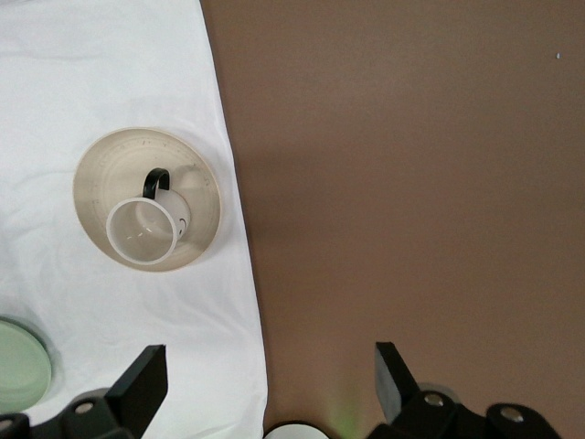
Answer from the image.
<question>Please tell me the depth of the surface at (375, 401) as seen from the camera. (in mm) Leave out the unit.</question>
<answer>672</answer>
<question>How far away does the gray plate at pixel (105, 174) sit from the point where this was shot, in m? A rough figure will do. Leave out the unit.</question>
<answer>0.54</answer>
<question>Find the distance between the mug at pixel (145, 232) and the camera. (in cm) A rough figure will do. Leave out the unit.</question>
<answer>57</answer>
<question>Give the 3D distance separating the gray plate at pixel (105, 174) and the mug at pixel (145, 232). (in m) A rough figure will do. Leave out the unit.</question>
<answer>0.11</answer>
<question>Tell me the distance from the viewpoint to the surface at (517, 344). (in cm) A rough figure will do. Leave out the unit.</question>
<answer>63</answer>
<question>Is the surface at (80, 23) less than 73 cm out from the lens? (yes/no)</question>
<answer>yes</answer>
